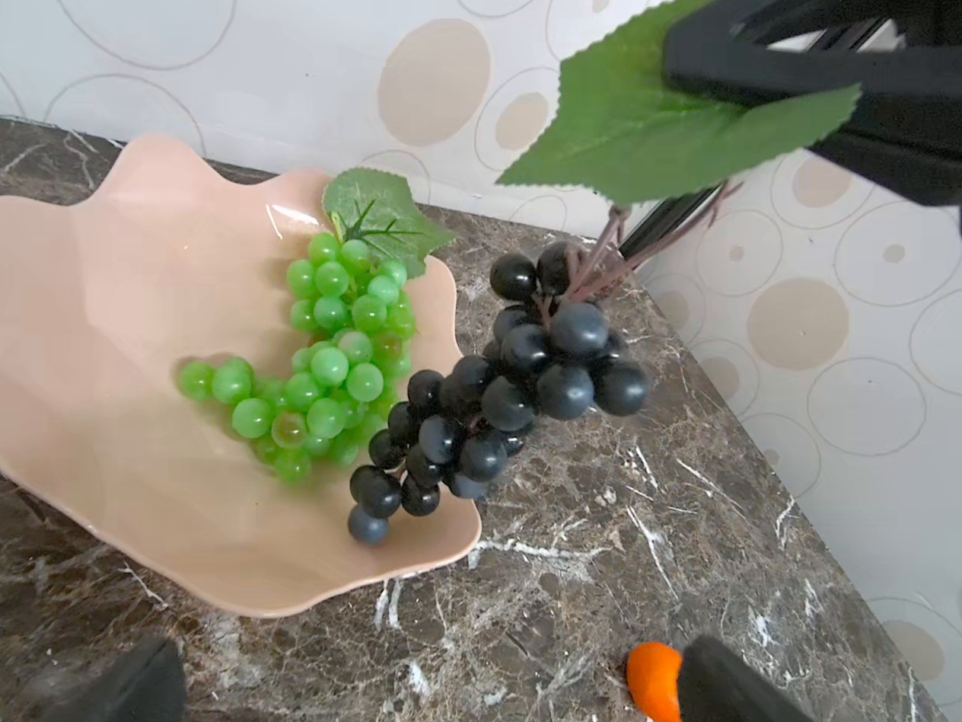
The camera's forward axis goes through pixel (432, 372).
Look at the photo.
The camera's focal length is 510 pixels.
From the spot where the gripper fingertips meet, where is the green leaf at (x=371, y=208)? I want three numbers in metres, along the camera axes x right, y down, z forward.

(-0.033, -0.143, 0.204)

